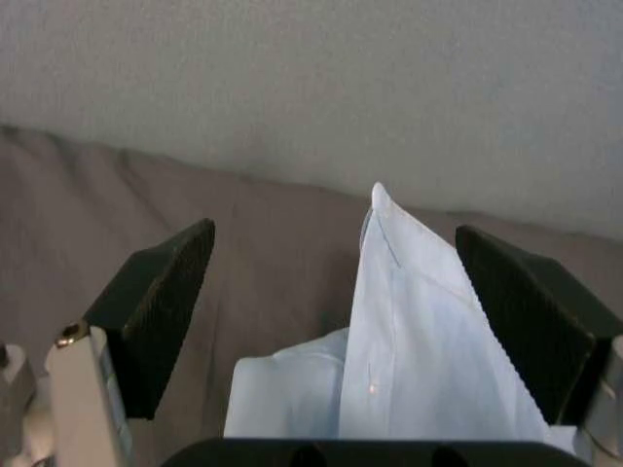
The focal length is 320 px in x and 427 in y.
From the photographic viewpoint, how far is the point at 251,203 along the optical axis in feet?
0.93

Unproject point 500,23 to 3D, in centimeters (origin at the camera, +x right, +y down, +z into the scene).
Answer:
(15.0, -12.4, 24.4)

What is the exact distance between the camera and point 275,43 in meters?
0.24

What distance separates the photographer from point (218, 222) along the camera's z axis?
261mm

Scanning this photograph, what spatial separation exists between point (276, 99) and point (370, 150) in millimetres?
97

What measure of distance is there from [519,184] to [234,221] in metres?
0.31

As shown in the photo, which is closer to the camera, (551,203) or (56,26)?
(56,26)

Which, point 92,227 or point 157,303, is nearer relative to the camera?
point 157,303

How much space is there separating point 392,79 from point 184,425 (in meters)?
0.24

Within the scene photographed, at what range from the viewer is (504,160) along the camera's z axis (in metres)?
0.32

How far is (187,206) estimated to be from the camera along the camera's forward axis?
26.2cm

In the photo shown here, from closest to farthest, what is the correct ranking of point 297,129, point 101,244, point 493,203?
1. point 101,244
2. point 297,129
3. point 493,203

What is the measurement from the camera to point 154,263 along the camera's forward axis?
0.09 m

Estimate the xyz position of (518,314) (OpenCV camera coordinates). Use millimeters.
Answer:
(63, 18, 94)

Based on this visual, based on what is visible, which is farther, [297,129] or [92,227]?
[297,129]

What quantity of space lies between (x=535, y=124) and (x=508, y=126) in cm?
2.7

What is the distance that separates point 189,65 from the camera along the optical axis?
9.61 inches

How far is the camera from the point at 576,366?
0.08 meters

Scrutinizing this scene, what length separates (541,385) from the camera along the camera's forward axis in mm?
86

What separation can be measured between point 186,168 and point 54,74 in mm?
107

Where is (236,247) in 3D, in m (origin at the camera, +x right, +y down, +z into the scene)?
(-0.057, 0.007, 0.250)

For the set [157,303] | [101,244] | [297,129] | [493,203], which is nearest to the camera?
[157,303]

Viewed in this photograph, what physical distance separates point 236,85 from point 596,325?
0.807 feet
